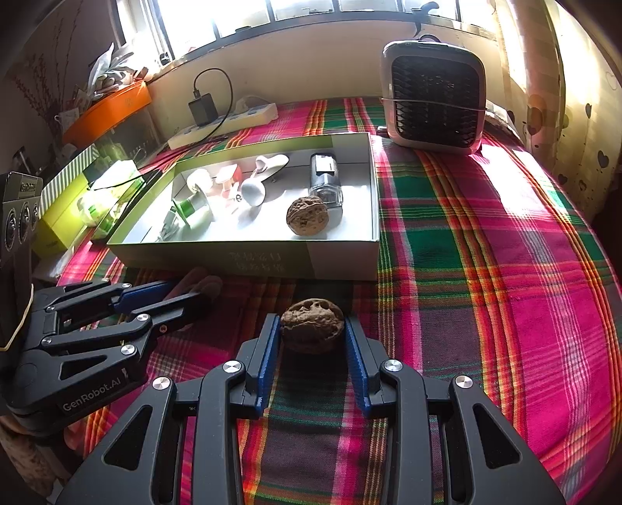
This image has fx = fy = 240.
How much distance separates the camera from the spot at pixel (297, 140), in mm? About 220 mm
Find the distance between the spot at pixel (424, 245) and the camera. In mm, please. About 154 mm
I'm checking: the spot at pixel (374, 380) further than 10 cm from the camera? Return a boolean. False
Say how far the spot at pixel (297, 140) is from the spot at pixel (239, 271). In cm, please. About 14.7 cm
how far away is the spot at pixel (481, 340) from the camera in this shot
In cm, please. About 10.4 cm
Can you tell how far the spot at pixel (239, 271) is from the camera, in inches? About 6.2 in
